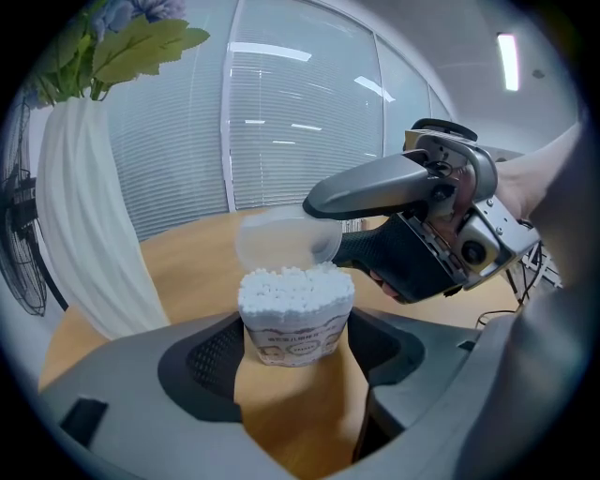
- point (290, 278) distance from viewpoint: 7.6 centimeters.
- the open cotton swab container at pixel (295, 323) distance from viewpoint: 6.2 centimeters.
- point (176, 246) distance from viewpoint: 29.0 centimeters.
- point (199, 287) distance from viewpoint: 16.8 centimeters.
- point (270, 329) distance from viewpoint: 6.5 centimeters.
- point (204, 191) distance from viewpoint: 57.8 centimeters.
